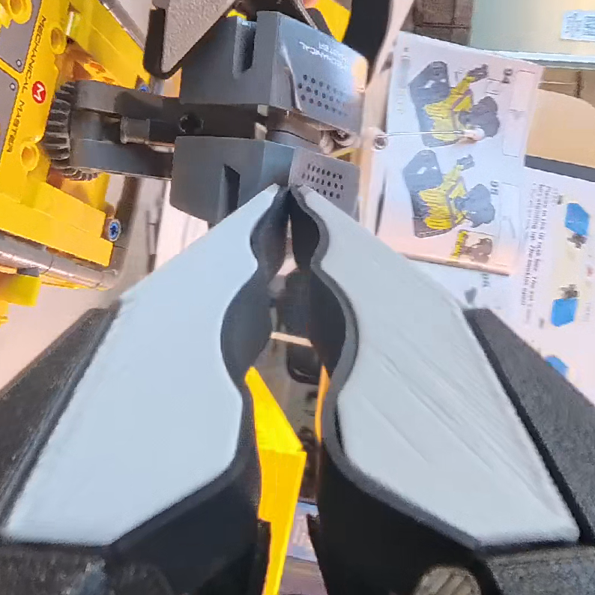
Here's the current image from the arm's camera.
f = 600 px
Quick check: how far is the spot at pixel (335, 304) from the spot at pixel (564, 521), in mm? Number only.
46

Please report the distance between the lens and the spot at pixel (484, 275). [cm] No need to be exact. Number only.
49

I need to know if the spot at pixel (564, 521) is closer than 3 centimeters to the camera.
no

